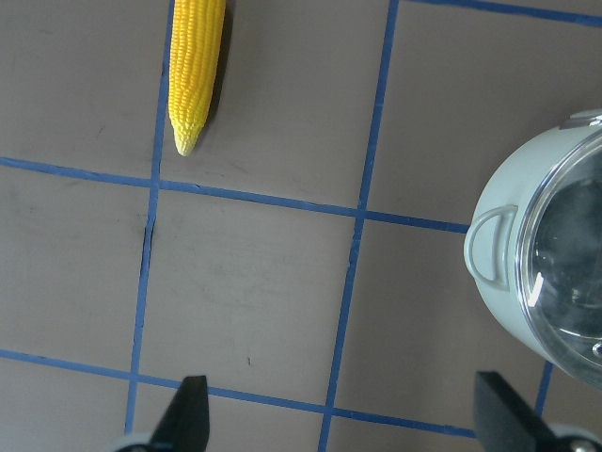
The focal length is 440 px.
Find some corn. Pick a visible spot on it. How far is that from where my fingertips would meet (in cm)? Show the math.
Where the fingertips would meet: at (337, 384), depth ≈ 16.0 cm
Corn: at (195, 66), depth ≈ 44.5 cm
Forward = object depth - fingertip depth = 44.5 - 16.0 = 28.5 cm
Right of the fingertips ≈ -12.4 cm
Down from the fingertips ≈ -22.1 cm
Distance = sqrt(forward^2 + right^2 + down^2) = sqrt(28.5^2 + (-12.4)^2 + (-22.1)^2) = 38.1 cm
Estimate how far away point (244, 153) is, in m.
0.49
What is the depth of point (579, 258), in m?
0.43
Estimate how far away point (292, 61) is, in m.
0.48
